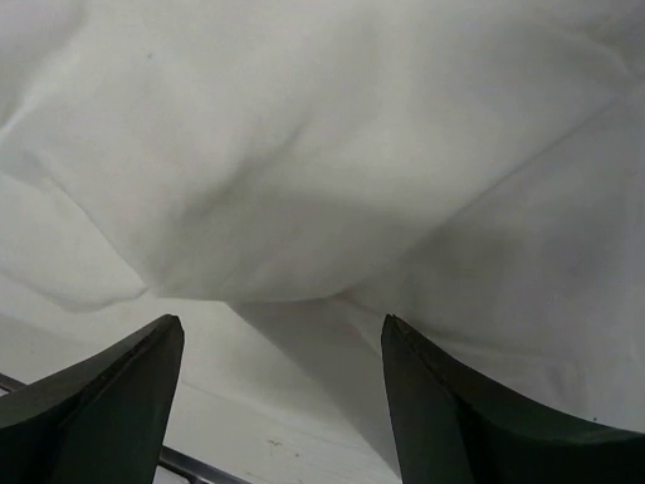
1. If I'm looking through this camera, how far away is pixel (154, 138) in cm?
approximately 16.5 cm
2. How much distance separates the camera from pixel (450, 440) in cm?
approximately 8.1 cm
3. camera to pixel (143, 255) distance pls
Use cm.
approximately 19.5 cm
